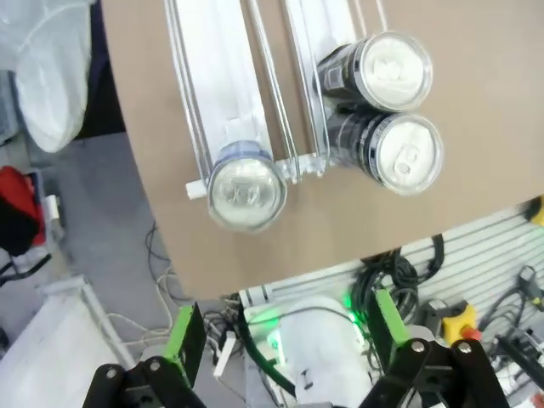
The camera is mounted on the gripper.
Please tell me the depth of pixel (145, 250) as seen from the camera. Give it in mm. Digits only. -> 1314
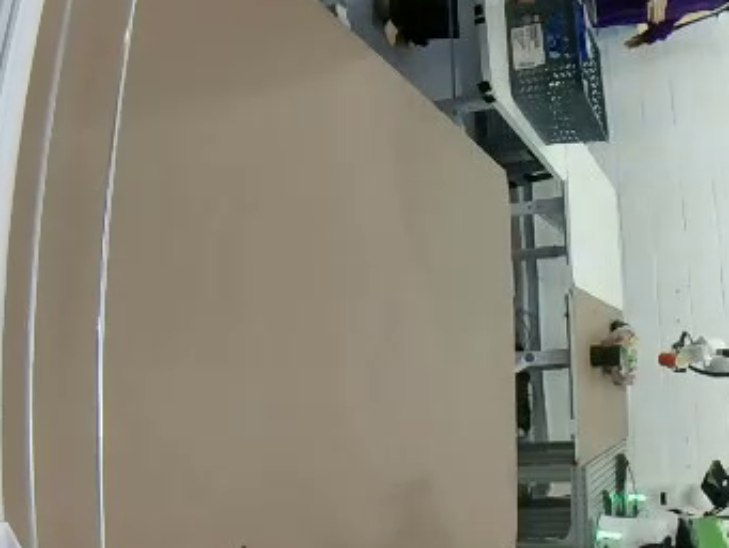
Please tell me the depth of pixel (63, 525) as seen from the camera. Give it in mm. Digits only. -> 382
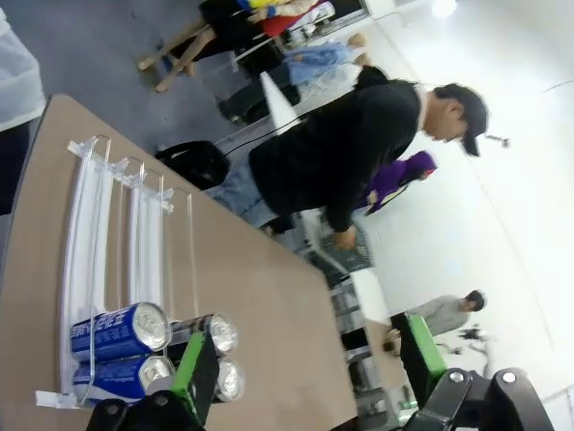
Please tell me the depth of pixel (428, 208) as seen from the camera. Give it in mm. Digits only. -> 4713
